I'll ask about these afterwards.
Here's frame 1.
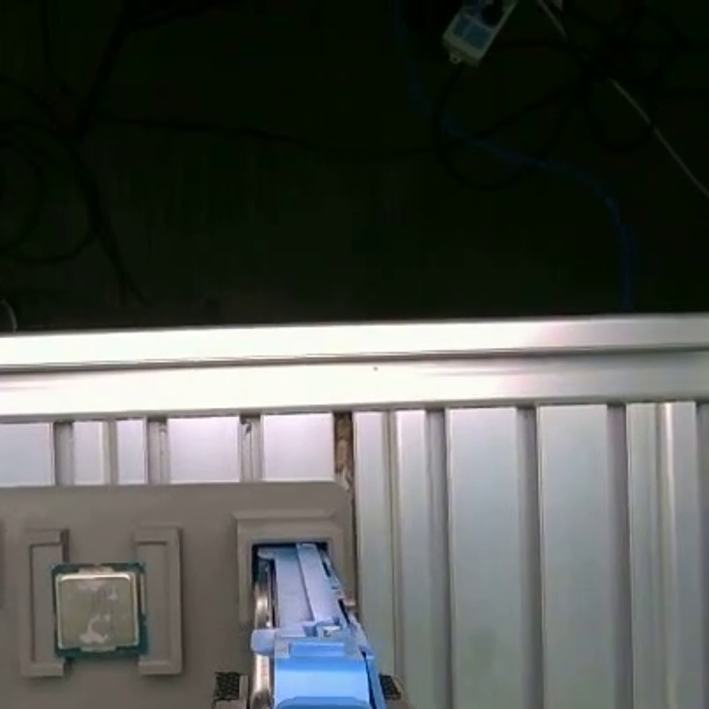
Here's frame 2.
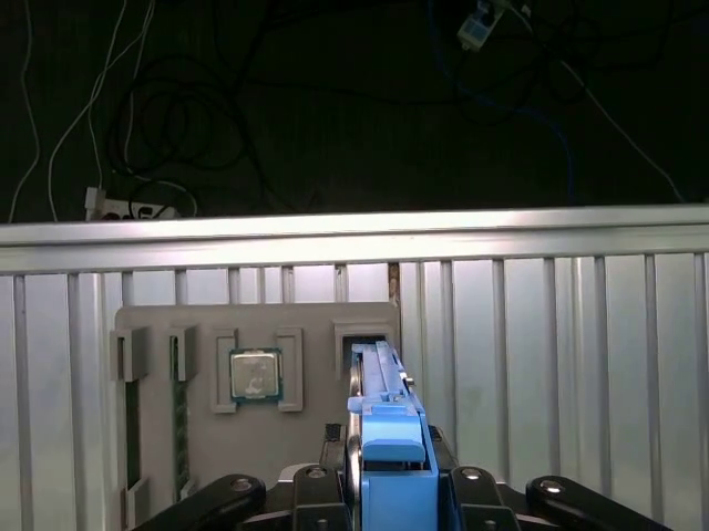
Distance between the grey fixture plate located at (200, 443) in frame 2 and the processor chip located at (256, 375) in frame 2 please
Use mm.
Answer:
roughly 69 millimeters
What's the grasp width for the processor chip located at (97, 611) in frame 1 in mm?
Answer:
roughly 35 millimeters
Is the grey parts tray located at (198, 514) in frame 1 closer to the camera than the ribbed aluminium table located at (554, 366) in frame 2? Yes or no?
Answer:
yes
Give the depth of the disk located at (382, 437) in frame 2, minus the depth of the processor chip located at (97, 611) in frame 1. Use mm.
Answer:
-153 millimeters
